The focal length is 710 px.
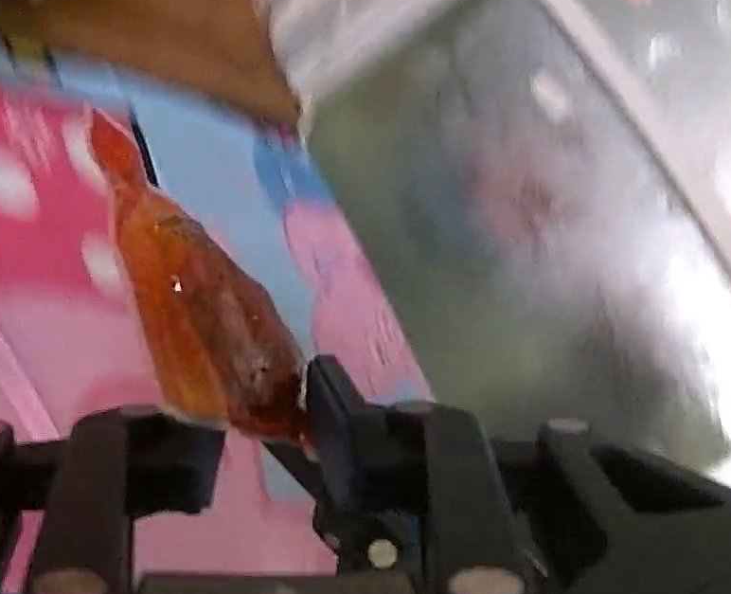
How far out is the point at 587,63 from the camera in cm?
52.7

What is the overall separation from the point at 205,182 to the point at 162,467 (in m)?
0.318

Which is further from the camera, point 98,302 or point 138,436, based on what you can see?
point 98,302

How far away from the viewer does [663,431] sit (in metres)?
0.524

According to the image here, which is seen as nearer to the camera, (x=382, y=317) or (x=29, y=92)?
(x=29, y=92)

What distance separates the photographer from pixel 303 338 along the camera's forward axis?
0.387 m

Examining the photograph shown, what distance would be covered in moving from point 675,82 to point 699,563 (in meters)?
0.520

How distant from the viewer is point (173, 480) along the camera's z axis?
98mm

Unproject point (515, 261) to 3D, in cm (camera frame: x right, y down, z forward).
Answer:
(12.3, -2.7, 56.7)

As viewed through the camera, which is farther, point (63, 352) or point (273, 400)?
point (63, 352)

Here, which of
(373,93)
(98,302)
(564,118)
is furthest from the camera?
(373,93)

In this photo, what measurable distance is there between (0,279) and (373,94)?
43.6 cm

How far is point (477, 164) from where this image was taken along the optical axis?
0.575m

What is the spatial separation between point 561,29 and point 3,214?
45.6 centimetres

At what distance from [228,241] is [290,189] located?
0.114 m

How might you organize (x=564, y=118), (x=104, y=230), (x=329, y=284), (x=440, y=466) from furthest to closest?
(x=564, y=118) → (x=329, y=284) → (x=104, y=230) → (x=440, y=466)

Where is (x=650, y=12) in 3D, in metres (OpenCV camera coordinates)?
(0.236, -0.219, 0.503)

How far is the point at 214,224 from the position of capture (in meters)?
0.379

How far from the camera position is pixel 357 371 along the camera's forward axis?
417 millimetres

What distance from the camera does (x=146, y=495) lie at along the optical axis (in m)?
0.096

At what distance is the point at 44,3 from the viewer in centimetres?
33.2

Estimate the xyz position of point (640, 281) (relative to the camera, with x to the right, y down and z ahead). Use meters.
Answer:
(0.216, -0.007, 0.524)

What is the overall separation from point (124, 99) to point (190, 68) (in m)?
0.090
